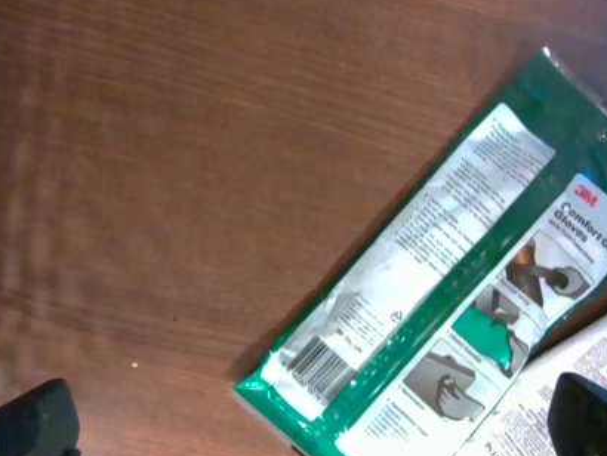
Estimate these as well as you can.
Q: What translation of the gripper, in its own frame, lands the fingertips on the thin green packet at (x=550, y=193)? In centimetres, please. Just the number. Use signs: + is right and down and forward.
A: (15.5, 4.4, 22.8)
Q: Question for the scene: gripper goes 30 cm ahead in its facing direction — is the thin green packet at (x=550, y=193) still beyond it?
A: No
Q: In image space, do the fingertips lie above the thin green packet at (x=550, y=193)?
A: No
